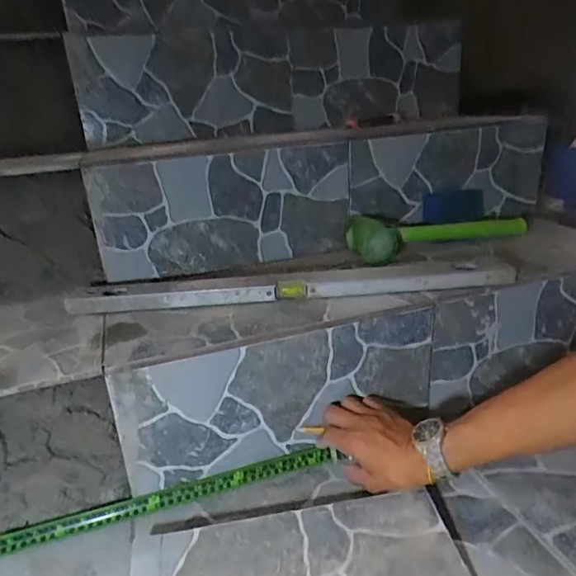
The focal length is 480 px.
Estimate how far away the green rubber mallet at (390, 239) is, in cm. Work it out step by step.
Opposite edges: (346, 230), (525, 231)
Physical size ≈ 29.2 cm
Apparent size = √((525 - 346)² + (231 - 230)²) = 179 px
Distance = focal length × physical size / apparent size = 480 × 29.2 / 179 = 78.3 cm
